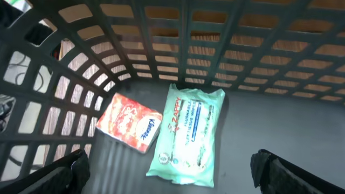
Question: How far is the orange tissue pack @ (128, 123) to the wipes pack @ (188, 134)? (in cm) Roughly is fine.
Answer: The distance is about 8 centimeters.

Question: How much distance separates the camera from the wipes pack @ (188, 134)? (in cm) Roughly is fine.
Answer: Maybe 22 centimeters.

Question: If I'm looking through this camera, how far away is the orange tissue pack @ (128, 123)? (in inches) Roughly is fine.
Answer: 9 inches.

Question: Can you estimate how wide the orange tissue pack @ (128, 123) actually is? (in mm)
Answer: I'd say 74 millimeters.

